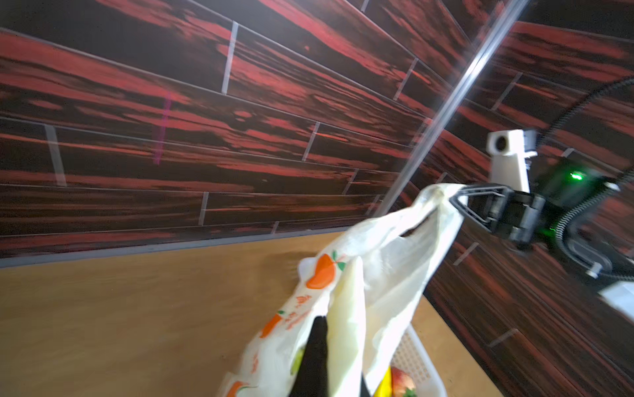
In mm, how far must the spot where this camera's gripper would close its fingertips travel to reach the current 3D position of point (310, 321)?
135

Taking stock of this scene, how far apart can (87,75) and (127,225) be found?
0.961 ft

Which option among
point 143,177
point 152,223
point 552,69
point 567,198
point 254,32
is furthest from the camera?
point 552,69

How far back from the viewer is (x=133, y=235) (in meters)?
0.52

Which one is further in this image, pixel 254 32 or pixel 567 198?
pixel 254 32

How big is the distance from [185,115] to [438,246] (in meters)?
0.47

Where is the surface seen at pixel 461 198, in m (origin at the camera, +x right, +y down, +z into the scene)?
(0.186, -0.004, 0.310)

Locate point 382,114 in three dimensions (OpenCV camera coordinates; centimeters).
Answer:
(16.6, -24.5, 67.0)

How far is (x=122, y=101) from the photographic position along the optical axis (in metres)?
0.36

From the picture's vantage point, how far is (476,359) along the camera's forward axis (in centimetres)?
73.6

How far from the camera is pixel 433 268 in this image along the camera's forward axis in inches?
10.71

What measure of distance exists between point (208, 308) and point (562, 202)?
660mm

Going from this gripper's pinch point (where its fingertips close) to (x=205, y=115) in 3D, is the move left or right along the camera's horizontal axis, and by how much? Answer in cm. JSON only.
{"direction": "left", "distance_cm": 23.6}

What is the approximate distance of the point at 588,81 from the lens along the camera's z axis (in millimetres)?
562

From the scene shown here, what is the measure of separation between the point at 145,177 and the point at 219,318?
1.033 ft

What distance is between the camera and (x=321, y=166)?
67.3 centimetres

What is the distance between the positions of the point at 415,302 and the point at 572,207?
27.6cm

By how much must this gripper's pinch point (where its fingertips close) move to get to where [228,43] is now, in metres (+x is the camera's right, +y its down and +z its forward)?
(-0.169, -0.305, 0.288)

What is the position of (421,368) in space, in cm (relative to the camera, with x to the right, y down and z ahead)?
(21.2, 35.0, 50.2)

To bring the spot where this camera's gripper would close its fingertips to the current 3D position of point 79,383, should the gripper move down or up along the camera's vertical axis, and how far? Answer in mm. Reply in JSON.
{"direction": "down", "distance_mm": 205}

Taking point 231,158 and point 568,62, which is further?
point 568,62

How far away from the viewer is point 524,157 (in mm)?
312

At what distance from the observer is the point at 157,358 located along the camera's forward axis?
39.4cm

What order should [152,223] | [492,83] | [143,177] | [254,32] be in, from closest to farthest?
[254,32] < [143,177] < [152,223] < [492,83]

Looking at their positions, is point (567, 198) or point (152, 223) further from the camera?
point (152, 223)

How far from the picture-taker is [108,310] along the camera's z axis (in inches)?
16.36

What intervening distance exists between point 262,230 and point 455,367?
0.70 metres
